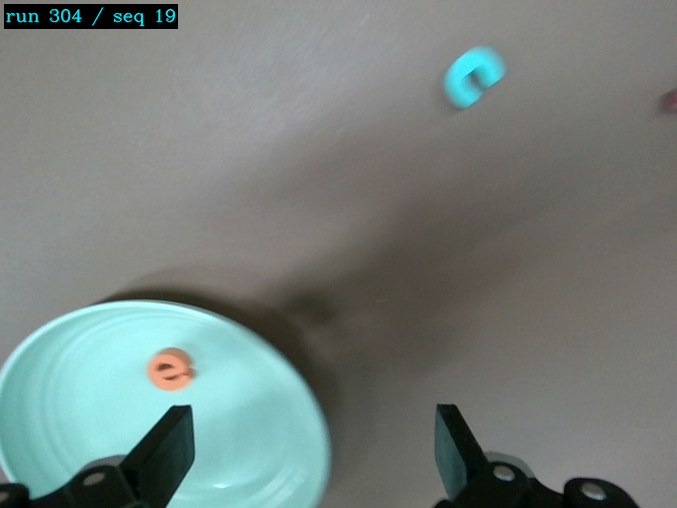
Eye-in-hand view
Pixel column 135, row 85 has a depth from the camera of 20.5 cm.
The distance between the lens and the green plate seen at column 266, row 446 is 26.6 cm.
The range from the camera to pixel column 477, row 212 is 22.7 cm.
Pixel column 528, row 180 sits 22.2 cm from the camera.
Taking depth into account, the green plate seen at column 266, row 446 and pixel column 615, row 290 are 23.7 cm apart.
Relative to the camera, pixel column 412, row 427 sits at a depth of 27.2 cm.
